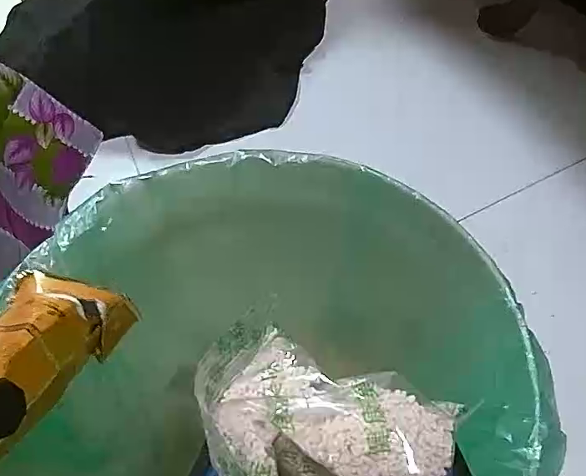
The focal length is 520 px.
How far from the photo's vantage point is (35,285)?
0.575 feet

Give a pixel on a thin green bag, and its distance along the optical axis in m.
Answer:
(325, 242), 0.250 m

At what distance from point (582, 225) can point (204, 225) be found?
71.6cm

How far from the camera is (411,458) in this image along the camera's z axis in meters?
0.09

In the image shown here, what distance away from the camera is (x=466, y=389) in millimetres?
186

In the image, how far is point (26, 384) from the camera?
0.14 metres

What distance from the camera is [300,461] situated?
0.10 metres

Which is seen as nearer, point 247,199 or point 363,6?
point 247,199

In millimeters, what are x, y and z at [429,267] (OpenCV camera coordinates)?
(57, 12, 209)

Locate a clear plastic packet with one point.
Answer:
[333,443]

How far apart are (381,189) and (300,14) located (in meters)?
1.06

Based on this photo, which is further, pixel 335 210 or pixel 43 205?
pixel 43 205

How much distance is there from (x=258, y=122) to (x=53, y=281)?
33.61 inches

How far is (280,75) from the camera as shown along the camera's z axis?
1.05 meters

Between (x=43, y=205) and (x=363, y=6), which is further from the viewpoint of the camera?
(x=363, y=6)

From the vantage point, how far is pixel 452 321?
0.20 meters

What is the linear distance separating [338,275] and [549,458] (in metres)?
0.14

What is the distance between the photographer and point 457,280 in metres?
0.20

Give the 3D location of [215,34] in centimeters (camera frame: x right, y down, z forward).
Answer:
(-16.8, -44.2, 103.5)
